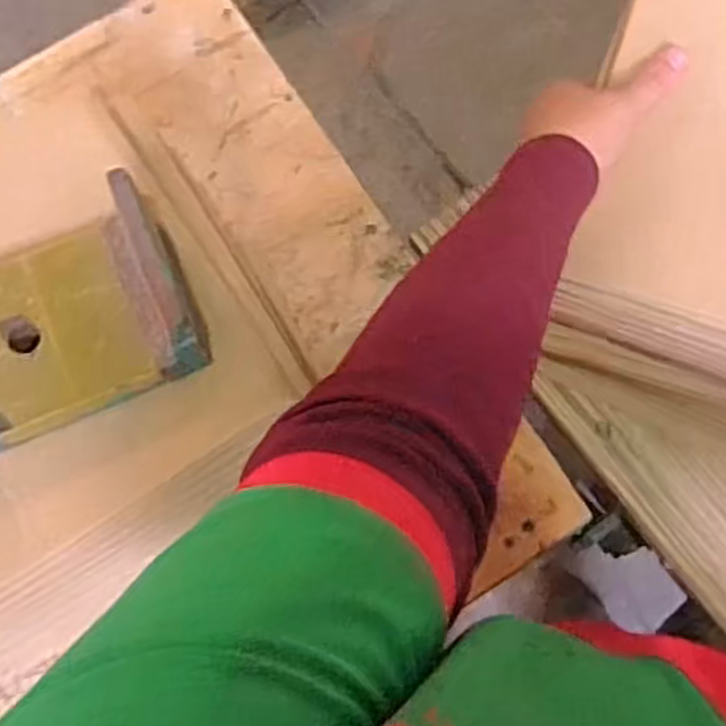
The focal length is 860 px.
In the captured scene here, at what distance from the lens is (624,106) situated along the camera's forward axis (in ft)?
1.624

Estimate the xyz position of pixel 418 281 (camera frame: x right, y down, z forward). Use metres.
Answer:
(0.028, -0.038, 0.408)

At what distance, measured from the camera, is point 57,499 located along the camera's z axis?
0.511 m

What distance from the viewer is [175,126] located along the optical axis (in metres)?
0.769

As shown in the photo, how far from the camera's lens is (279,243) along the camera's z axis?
0.736 meters

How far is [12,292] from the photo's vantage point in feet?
1.704

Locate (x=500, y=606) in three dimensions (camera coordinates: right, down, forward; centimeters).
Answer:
(23.0, 40.2, 139.2)

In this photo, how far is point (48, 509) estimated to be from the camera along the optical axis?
0.509 meters

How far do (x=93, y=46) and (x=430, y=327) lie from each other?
586 millimetres

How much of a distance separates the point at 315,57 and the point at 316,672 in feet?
4.932

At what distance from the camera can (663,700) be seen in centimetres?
30.1

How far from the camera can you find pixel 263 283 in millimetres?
719

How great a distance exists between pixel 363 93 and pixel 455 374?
4.248ft

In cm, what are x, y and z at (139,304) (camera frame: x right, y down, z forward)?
(-12.1, -3.2, 50.4)

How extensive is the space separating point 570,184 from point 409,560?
0.252 m

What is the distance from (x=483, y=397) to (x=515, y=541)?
1.017ft

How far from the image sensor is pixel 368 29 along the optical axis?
169.2 centimetres
